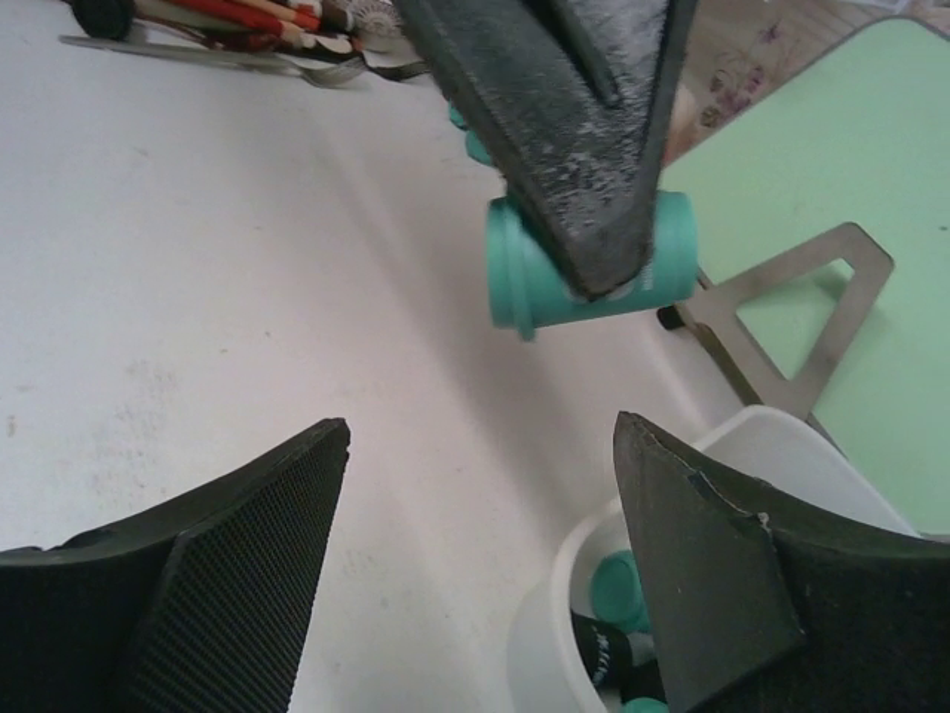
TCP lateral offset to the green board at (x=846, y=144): Right 28 centimetres
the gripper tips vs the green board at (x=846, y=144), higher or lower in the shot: Lower
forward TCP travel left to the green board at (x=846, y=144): 31 centimetres
